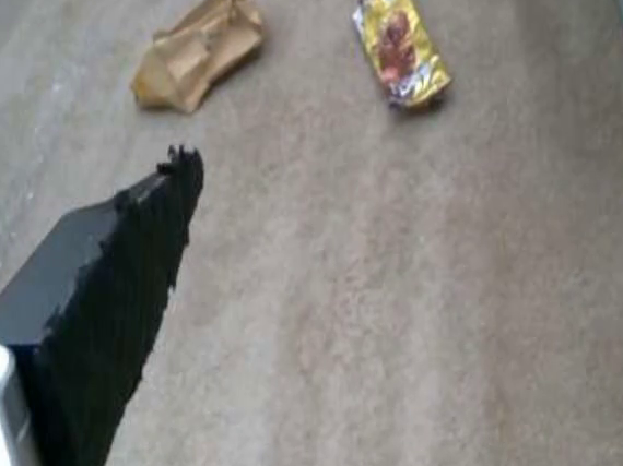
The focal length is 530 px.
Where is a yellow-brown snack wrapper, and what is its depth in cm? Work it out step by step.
Pixel: (402, 55)
Endpoints: (365, 53), (423, 26)
Span in the image = sqrt((423 - 365)^2 + (53 - 26)^2) = 64 px
True span: about 7.6 cm
Distance = focal length * true span / span in the image = 530 * 7.6 / 64 = 62.9 cm
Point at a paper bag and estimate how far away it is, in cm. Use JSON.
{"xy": [188, 58], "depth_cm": 66.3}
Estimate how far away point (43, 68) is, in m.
0.780
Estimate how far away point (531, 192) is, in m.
0.514
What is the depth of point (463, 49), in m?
0.642
